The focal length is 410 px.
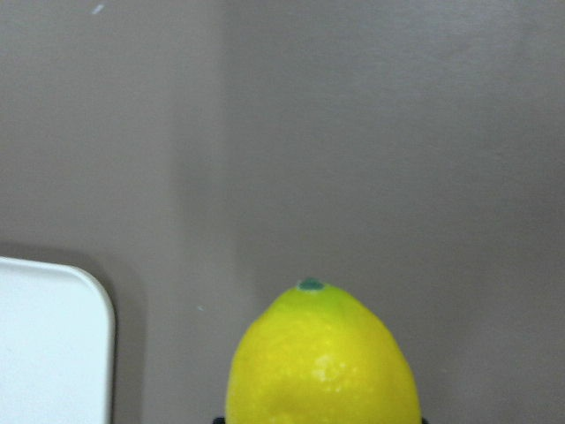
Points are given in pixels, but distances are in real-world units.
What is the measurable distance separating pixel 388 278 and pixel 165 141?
0.157 metres

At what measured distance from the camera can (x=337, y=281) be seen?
0.761ft

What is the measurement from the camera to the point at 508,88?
0.691 feet

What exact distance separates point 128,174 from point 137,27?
0.092 metres

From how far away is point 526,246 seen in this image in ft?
0.690

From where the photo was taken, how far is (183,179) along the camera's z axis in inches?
9.93

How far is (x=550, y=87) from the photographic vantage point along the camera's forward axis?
20.6cm

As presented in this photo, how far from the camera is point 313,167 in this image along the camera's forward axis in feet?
0.768

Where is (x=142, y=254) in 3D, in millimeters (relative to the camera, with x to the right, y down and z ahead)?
(-89, 28, 259)

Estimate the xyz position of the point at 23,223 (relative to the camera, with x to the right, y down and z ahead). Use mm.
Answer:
(-177, 8, 278)

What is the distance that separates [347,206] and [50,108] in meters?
0.207

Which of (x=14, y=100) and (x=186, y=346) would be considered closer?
(x=186, y=346)

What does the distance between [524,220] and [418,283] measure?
0.063 metres

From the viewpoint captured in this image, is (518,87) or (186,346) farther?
(186,346)

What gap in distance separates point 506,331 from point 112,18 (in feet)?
0.971

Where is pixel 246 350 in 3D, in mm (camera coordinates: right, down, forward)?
(-12, 46, 136)

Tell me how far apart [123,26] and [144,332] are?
7.64 inches

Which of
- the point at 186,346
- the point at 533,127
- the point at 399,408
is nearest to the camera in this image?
the point at 399,408

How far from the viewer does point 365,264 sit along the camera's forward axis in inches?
9.01

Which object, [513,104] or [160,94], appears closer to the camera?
[513,104]

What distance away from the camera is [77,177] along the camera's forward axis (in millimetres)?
268

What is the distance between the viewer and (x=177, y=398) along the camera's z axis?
25.5 cm

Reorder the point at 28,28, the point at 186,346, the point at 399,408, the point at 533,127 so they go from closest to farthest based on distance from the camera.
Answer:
the point at 399,408
the point at 533,127
the point at 186,346
the point at 28,28
